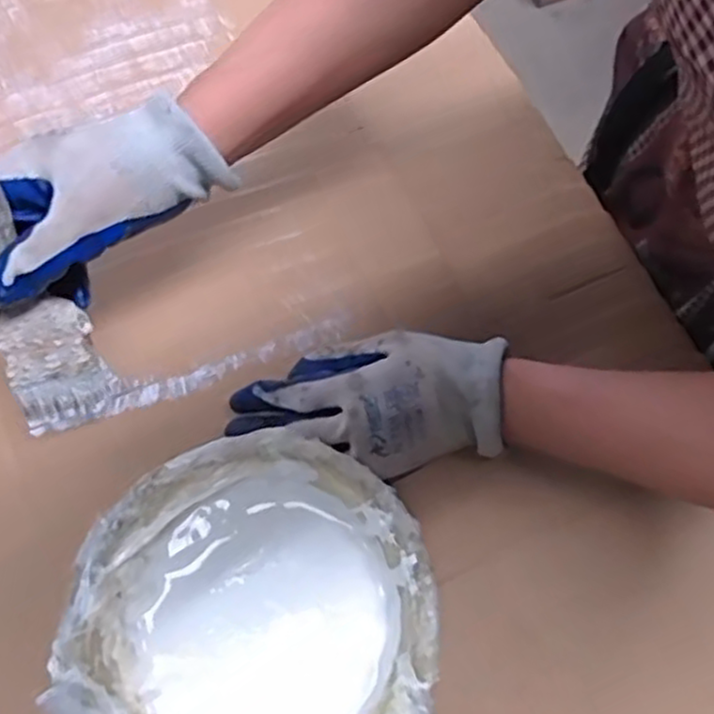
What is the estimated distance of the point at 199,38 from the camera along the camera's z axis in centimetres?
59.9

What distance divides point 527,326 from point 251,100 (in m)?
0.264

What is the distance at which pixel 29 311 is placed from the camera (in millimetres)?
391

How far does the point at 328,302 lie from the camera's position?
50.6 centimetres

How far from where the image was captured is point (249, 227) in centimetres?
52.4

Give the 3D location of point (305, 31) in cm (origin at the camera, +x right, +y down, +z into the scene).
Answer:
(-2.6, -17.0, 36.5)

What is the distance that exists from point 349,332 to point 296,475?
4.46 inches

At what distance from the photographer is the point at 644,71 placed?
52.7cm

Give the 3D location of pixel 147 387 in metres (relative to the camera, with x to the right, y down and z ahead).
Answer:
(-0.136, 0.019, 0.483)

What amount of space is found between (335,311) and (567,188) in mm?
226

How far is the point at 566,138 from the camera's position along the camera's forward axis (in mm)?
1459

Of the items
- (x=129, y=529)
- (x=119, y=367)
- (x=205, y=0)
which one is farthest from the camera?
(x=205, y=0)

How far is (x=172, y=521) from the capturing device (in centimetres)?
41.3

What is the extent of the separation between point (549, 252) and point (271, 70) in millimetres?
271

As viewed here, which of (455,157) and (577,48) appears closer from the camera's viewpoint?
(455,157)

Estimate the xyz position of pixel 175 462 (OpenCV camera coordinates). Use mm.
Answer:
(-100, 57, 409)

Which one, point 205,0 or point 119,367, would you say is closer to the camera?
point 119,367

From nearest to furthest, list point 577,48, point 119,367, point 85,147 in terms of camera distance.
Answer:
point 85,147 < point 119,367 < point 577,48

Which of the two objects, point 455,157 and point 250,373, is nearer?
point 250,373

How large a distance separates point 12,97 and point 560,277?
1.489ft

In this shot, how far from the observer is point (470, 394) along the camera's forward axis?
44.0 centimetres

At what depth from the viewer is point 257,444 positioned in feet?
1.353

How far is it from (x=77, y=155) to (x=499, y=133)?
0.356 m
